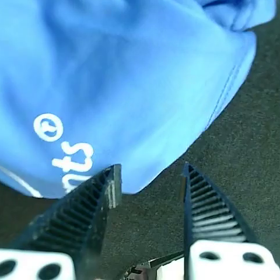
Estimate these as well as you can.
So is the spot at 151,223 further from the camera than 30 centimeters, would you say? no
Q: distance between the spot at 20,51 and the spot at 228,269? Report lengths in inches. 5.2 inches
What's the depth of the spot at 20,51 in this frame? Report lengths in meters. 0.135 meters
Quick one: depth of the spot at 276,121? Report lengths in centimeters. 16.5 centimeters
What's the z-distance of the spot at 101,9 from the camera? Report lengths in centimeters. 12.9 centimeters
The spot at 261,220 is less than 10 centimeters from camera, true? no
